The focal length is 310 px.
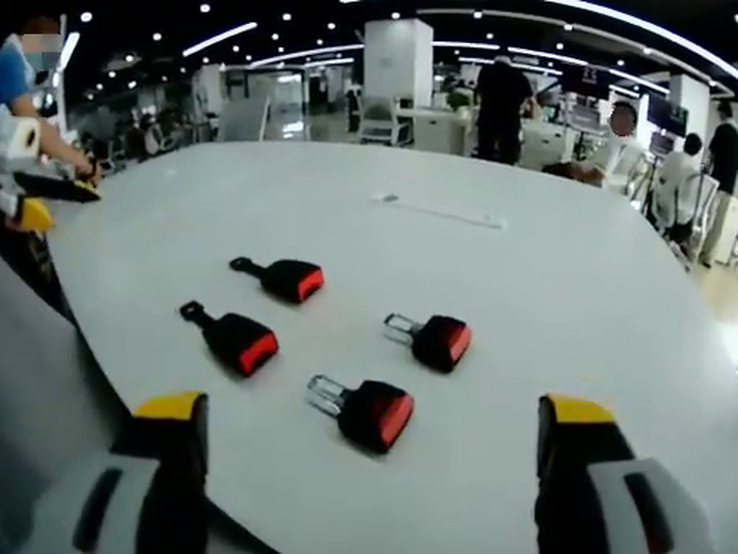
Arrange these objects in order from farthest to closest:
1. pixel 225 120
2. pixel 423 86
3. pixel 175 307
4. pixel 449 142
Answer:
pixel 423 86
pixel 449 142
pixel 225 120
pixel 175 307

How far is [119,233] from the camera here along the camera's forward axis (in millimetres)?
558

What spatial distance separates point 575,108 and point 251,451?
377.8 centimetres

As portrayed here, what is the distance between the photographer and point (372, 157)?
1.036m

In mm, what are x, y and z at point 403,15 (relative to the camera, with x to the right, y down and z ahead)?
(686, -4692, 4155)

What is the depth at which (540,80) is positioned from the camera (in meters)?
4.360

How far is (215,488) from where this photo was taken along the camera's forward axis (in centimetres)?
17.7

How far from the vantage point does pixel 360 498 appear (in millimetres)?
184

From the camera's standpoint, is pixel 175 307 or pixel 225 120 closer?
pixel 175 307

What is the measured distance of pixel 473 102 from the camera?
2790 mm

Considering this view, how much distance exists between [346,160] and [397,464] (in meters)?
0.954

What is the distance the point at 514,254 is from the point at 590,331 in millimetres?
193

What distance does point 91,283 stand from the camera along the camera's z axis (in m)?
0.385

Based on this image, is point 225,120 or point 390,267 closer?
point 390,267

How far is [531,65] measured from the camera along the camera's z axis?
4478 mm

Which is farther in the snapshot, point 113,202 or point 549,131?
point 549,131

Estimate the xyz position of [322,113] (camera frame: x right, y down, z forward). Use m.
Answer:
(-0.905, -3.234, 5.541)

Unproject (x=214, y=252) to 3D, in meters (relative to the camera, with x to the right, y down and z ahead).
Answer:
(-0.256, -0.039, 0.473)

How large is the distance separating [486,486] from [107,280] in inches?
23.32

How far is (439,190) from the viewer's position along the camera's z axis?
0.735 meters

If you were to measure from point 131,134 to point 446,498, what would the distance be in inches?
231.13

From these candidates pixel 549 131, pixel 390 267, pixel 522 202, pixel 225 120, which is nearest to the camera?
pixel 390 267

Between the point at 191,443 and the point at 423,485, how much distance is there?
0.187m
